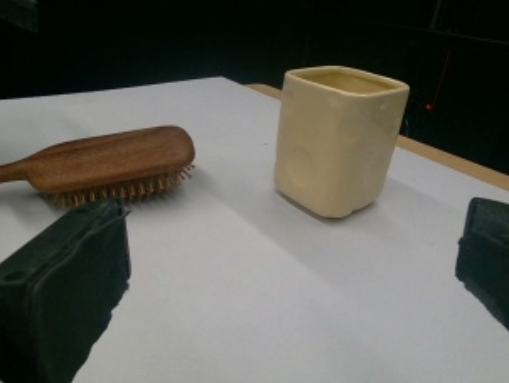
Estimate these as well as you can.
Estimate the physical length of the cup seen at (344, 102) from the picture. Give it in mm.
Maybe 137 millimetres.
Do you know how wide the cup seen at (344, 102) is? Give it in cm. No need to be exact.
Around 10 centimetres across.
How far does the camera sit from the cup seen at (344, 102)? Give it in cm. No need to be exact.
It's roughly 26 centimetres from the lens.
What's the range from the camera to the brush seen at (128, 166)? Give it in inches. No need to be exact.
About 11 inches.
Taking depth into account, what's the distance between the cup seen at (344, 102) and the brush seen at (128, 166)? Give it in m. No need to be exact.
0.17 metres
